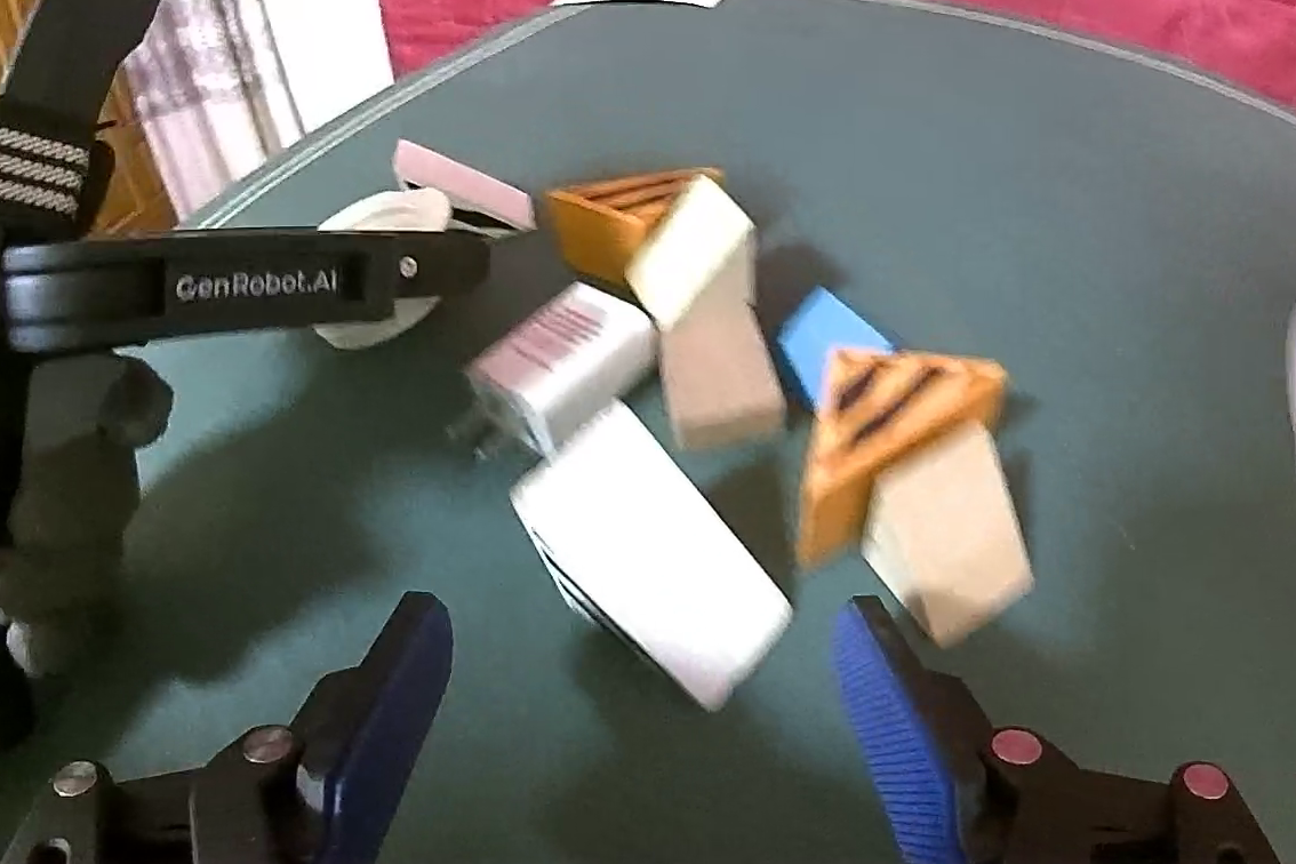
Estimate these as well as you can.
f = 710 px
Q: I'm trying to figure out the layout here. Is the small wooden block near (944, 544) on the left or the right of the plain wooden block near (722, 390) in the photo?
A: right
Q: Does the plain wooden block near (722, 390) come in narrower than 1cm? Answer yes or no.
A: no
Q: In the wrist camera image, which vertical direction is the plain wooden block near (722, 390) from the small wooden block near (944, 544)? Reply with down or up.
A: up
